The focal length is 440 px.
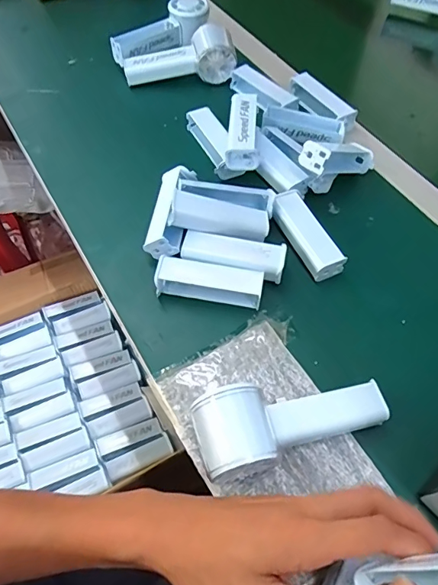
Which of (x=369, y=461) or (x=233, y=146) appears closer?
(x=369, y=461)

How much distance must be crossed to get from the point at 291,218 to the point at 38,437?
523 mm

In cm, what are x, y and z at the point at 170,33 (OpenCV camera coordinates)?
(-7.0, -37.2, 64.0)

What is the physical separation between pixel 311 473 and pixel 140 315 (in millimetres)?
207

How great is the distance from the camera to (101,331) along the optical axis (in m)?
0.799

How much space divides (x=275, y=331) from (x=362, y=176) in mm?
232

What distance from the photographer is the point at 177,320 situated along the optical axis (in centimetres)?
42.8

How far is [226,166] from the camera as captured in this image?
515mm

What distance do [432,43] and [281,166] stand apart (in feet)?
1.508

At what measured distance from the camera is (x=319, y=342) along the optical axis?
41.6cm

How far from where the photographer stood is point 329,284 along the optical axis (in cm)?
44.7

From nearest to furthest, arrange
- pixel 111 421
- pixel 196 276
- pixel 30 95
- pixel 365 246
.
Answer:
1. pixel 196 276
2. pixel 365 246
3. pixel 30 95
4. pixel 111 421

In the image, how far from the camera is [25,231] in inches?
53.87

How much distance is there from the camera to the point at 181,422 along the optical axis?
371 mm

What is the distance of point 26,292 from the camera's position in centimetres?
83.3

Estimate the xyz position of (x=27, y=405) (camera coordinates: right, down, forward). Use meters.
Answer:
(-0.313, 0.185, 0.723)

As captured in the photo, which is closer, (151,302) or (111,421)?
(151,302)

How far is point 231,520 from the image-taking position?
0.894 ft

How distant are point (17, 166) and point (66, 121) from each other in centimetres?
31.0

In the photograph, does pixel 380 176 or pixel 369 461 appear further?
pixel 380 176

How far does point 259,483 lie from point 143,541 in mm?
106

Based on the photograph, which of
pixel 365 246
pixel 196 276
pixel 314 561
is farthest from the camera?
pixel 365 246

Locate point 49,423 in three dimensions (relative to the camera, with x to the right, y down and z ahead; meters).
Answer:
(-0.270, 0.209, 0.708)
